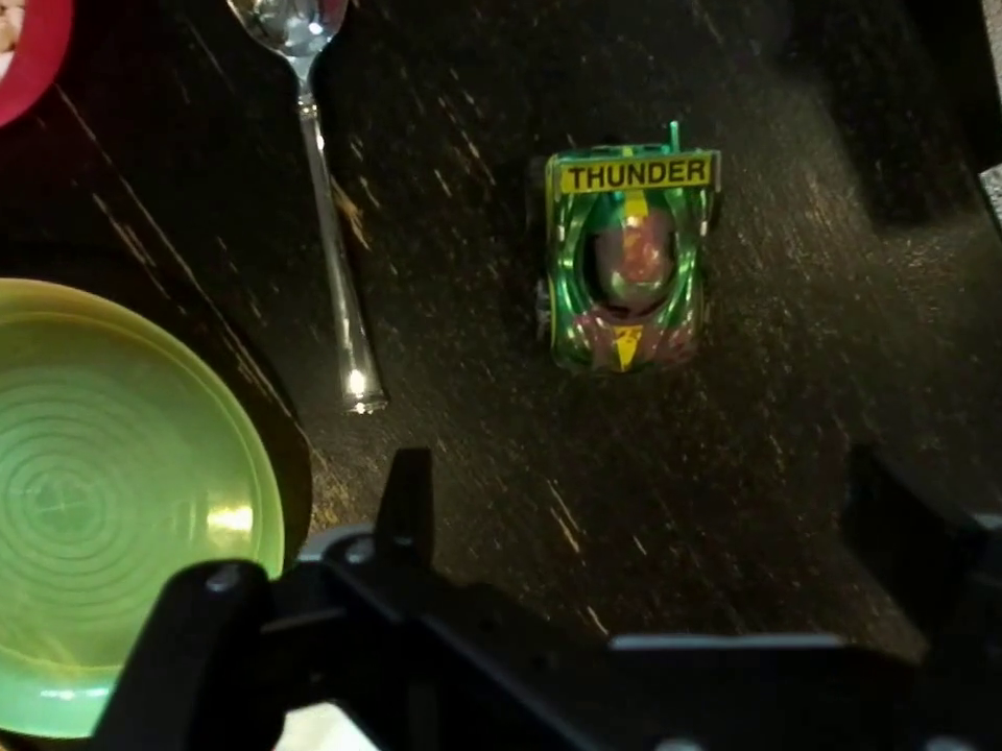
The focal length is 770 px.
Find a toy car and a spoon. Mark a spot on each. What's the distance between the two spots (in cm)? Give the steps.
Toy car: at (629, 194), depth ≈ 23.6 cm
Spoon: at (286, 38), depth ≈ 25.4 cm
Gap in the image plane ≈ 12.4 cm
Depth gap = 25.4 − 23.6 = 1.8 cm
Total distance = √(gap in the image plane² + depth gap²) = √(12.4² + 1.8²) = 12.5 cm
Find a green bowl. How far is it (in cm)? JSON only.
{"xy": [49, 470], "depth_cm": 30.3}
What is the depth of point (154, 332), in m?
0.274
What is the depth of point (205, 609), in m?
0.101
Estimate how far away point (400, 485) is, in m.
0.138
